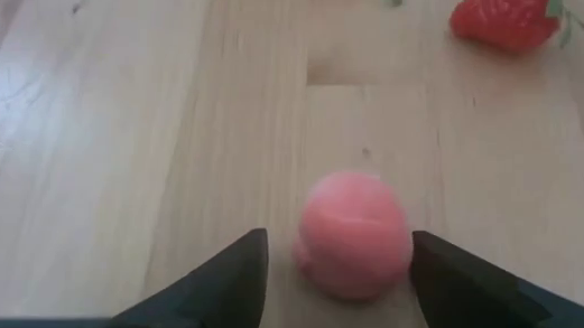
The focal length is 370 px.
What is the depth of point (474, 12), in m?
0.13
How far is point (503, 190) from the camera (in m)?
0.11
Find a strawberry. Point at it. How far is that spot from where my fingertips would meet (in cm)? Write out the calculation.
Where the fingertips would meet: pixel (342, 256), depth ≈ 10.9 cm
Strawberry: pixel (508, 20), depth ≈ 12.1 cm
Forward = object depth - fingertip depth = 12.1 - 10.9 = 1.2 cm
Right of the fingertips ≈ 5.7 cm
Down from the fingertips ≈ -7.7 cm
Total distance = sqrt(forward^2 + right^2 + down^2) = sqrt(1.2^2 + 5.7^2 + (-7.7)^2) = 9.7 cm
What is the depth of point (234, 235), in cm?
11.6
